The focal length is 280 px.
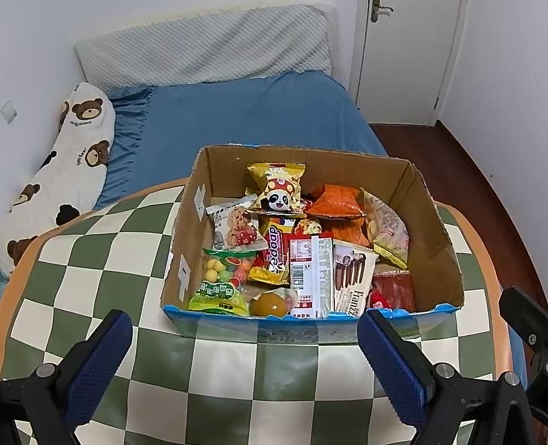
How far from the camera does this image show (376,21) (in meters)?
1.384

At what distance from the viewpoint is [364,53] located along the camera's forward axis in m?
1.581

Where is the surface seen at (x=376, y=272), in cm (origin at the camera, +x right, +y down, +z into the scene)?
(15.8, 7.6, 40.1)

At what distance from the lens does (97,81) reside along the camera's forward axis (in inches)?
52.03

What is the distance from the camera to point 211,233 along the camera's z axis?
0.429m

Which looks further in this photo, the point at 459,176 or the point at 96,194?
the point at 459,176

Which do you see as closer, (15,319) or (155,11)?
(15,319)

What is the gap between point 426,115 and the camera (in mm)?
2042

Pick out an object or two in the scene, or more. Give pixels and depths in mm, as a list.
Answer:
- white bear-print pillow [61,182]: 880 mm
- blue sheet [251,118]: 1228 mm
- orange crinkled bag [335,204]: 399 mm
- green-and-cream checkered cloth [115,267]: 367 mm

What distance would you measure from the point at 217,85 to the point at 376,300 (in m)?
1.480

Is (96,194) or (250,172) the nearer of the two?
(250,172)

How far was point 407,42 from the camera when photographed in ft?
4.938

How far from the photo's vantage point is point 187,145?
3.679 ft

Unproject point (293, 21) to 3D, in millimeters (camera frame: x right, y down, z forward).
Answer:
(148, -1172, 1307)

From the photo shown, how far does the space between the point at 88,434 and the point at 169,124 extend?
127.4cm

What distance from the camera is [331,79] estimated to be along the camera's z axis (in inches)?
58.70

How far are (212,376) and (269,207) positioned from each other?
243 mm

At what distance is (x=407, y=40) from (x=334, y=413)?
213.6cm
